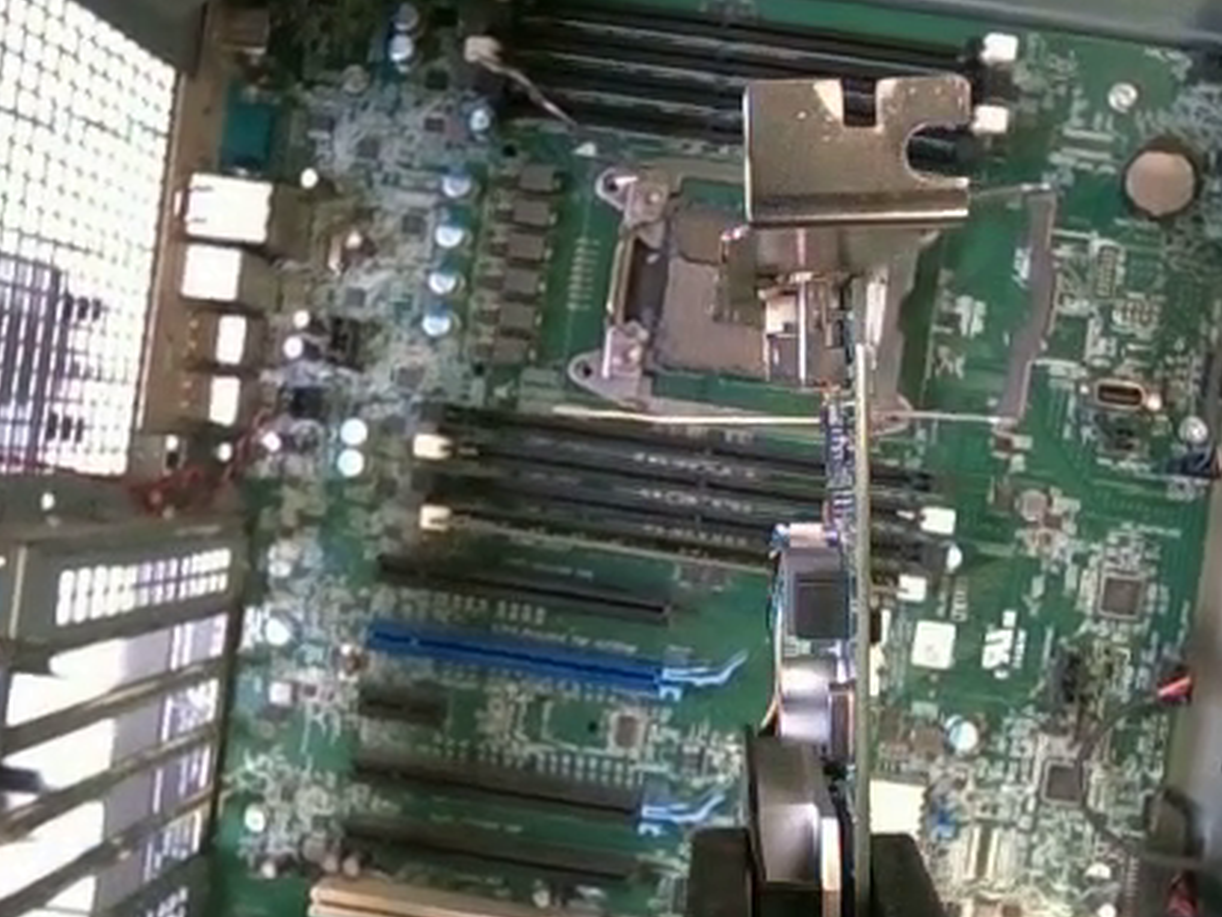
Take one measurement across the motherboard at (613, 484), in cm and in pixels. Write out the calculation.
Physical span ≈ 28.6 cm
Endpoints: (249, 454), (1201, 533)
Span in the image = √((1201 - 249)² + (533 - 454)²) = 955 px
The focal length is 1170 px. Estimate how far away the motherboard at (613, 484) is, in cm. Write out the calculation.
Distance from the camera = focal length × physical span / span in the image = 1170 × 28.6 / 955 = 35.0 cm
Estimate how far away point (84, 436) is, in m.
0.30
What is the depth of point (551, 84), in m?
0.34
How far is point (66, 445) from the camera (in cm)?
28.8
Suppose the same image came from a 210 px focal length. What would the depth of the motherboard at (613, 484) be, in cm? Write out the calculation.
Distance from the camera = focal length × physical span / span in the image = 210 × 28.6 / 955 = 6.3 cm
